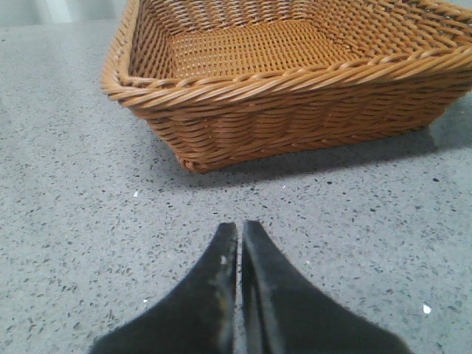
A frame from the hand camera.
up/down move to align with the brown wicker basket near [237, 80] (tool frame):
up by 2 inches
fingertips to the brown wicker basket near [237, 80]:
4 inches
